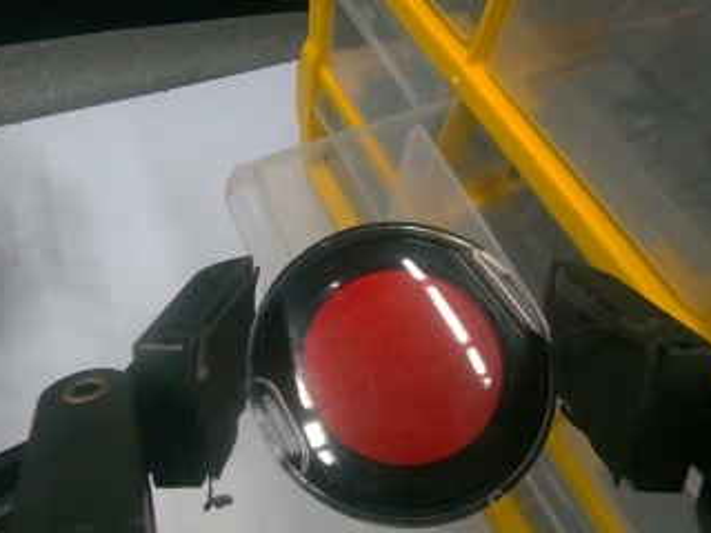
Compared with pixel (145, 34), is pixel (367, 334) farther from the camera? no
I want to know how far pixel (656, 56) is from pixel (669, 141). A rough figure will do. approx. 23 millimetres
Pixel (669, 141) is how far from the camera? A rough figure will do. approx. 135 millimetres
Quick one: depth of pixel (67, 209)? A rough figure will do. approx. 378 millimetres
